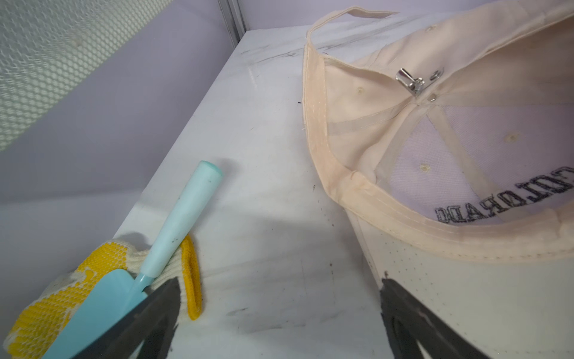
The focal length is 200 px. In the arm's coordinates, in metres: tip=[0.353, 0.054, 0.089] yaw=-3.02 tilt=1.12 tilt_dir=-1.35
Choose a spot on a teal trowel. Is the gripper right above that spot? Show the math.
Teal trowel: pixel (174, 224)
Where the gripper would land: (300, 307)
Gap right in the picture ≈ -0.099 m
Gap up in the picture ≈ 0.054 m
Picture right, in the arm's axes = (cos(yaw), sin(yaw)) = (cos(-3.02), sin(-3.02)) = (-0.993, -0.121)
Picture up, in the arm's axes = (-sin(yaw), cos(yaw)) = (0.121, -0.993)
Move = gap right × picture right + gap up × picture up = -0.099 × (-0.993, -0.121) + 0.054 × (0.121, -0.993) = (0.105, -0.042) m
New position = tip + move = (0.353, 0.054) + (0.105, -0.042) = (0.458, 0.012) m
Distance to move = √(0.105² + (-0.042)²) = 0.113 m
Lined up (within 0.02 m)? 0.113 ≥ 0.02, so no
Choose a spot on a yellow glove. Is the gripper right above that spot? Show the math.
Yellow glove: pixel (62, 295)
Where the gripper would land: (300, 307)
Gap right in the picture ≈ -0.205 m
Gap up in the picture ≈ 0.010 m
Picture right, in the arm's axes = (cos(yaw), sin(yaw)) = (cos(-3.02), sin(-3.02)) = (-0.993, -0.121)
Picture up, in the arm's axes = (-sin(yaw), cos(yaw)) = (0.121, -0.993)
Move = gap right × picture right + gap up × picture up = -0.205 × (-0.993, -0.121) + 0.010 × (0.121, -0.993) = (0.205, 0.015) m
New position = tip + move = (0.353, 0.054) + (0.205, 0.015) = (0.558, 0.069) m
Distance to move = √(0.205² + 0.015²) = 0.206 m
Lined up (within 0.02 m)? 0.206 ≥ 0.02, so no
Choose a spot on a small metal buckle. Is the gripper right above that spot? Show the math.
Small metal buckle: pixel (410, 82)
Where the gripper would land: (300, 307)
Gap right in the picture ≈ 0.102 m
Gap up in the picture ≈ 0.134 m
Picture right, in the arm's axes = (cos(yaw), sin(yaw)) = (cos(-3.02), sin(-3.02)) = (-0.993, -0.121)
Picture up, in the arm's axes = (-sin(yaw), cos(yaw)) = (0.121, -0.993)
Move = gap right × picture right + gap up × picture up = 0.102 × (-0.993, -0.121) + 0.134 × (0.121, -0.993) = (-0.085, -0.145) m
New position = tip + move = (0.353, 0.054) + (-0.085, -0.145) = (0.268, -0.091) m
Distance to move = √((-0.085)² + (-0.145)²) = 0.168 m
Lined up (within 0.02 m)? 0.168 ≥ 0.02, so no
